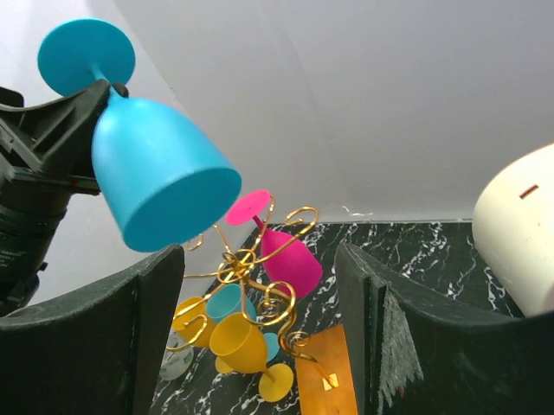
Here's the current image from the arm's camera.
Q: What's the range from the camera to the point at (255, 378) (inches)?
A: 26.8
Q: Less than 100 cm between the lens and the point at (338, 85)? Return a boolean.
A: True
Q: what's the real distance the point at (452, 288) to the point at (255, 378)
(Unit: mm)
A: 419
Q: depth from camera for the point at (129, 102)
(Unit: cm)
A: 22.8
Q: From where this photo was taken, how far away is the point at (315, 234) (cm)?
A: 97.0
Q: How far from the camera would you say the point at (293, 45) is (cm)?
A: 72.1
